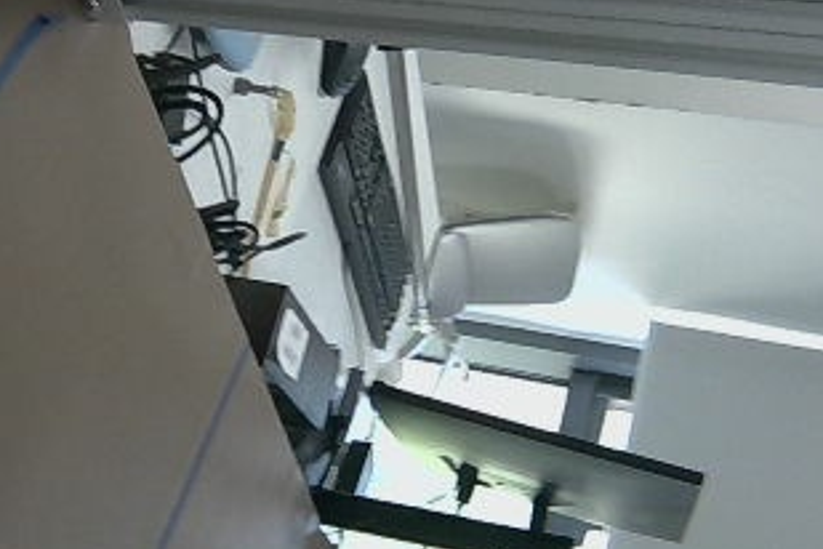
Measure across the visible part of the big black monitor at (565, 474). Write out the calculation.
Real span ≈ 31.7 cm
Endpoints: (384, 424), (692, 510)
Span in pixels = sqrt((692 - 384)^2 + (510 - 424)^2) = 320 px
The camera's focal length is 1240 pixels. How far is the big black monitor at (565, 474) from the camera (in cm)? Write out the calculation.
Depth = focal length * real span / span in pixels = 1240 * 31.7 / 320 = 122.8 cm
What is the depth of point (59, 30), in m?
0.616
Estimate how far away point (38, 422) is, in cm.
66.2
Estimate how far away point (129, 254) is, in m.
0.732
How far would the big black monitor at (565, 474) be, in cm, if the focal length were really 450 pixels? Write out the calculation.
Depth = focal length * real span / span in pixels = 450 * 31.7 / 320 = 44.6 cm
